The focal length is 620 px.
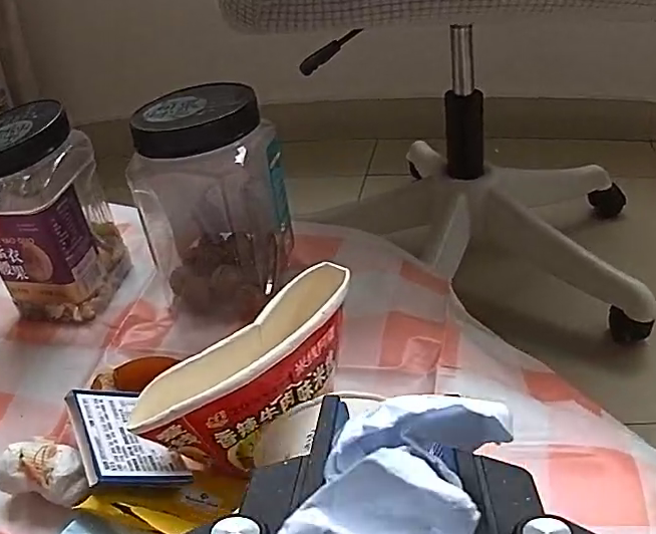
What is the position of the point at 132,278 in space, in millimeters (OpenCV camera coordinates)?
(-175, 10, 536)

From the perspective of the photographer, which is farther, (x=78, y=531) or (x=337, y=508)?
(x=78, y=531)

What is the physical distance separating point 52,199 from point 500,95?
1.02 m

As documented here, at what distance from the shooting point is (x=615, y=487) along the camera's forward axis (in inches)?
12.03

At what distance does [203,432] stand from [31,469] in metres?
0.12

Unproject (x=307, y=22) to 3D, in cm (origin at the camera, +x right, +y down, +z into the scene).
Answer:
(-1.9, -18.6, 44.7)

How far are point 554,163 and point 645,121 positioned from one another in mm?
253

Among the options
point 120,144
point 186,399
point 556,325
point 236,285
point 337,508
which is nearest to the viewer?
point 337,508

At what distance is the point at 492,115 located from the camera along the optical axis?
1.24 meters

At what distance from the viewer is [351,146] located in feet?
4.30

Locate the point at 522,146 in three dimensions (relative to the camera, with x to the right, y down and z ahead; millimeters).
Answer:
(399, -252, 1223)

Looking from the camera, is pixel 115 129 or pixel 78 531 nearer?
pixel 78 531

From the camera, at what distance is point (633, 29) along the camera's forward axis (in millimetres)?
1073

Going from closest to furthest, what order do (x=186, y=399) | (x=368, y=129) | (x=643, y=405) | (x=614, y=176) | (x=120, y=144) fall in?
(x=186, y=399)
(x=643, y=405)
(x=614, y=176)
(x=368, y=129)
(x=120, y=144)

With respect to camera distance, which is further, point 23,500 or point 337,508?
point 23,500

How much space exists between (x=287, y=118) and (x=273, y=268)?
934 millimetres

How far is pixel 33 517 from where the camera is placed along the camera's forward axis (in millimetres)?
339

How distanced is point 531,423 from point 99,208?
1.239 ft

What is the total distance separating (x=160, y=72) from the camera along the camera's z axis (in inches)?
52.00

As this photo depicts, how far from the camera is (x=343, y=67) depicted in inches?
49.60

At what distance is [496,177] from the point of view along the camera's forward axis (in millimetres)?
804

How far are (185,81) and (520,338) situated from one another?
0.95 m

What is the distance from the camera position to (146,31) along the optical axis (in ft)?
4.14
